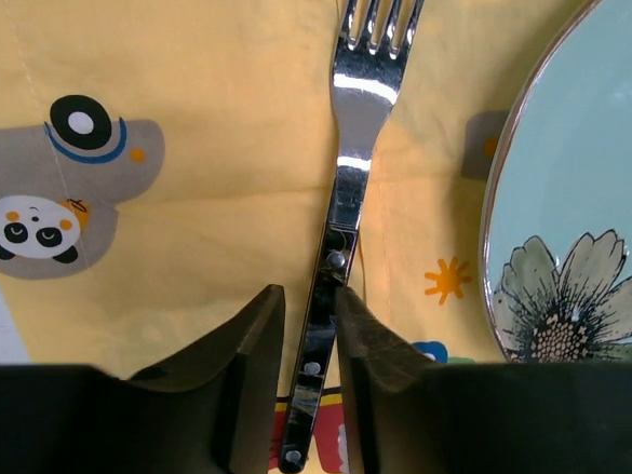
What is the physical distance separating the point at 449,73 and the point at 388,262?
0.069 metres

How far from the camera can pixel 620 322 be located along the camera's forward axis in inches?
6.66

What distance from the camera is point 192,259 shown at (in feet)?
0.504

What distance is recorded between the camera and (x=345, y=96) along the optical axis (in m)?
0.140

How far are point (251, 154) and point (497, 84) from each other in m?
0.087

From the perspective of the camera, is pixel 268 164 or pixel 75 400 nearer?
pixel 75 400

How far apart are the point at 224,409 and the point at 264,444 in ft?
0.159

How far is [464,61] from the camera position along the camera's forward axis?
0.460 ft

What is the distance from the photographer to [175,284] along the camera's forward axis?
15.6 centimetres

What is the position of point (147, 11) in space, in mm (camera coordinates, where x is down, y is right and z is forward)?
(-68, -51, 129)

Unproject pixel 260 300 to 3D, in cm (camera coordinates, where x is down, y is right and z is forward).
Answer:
(1.9, -1.6, 12.6)

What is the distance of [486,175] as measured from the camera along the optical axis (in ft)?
0.496

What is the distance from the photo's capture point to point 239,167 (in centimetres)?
14.5

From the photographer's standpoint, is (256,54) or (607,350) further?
(607,350)

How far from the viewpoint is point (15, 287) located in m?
0.151

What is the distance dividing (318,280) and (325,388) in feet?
0.176

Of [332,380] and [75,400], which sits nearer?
[75,400]

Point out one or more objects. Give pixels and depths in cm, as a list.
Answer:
- flowered plate [592,177]: 14.9 cm
- placemat [190,91]: 13.7 cm
- fork [348,188]: 14.6 cm
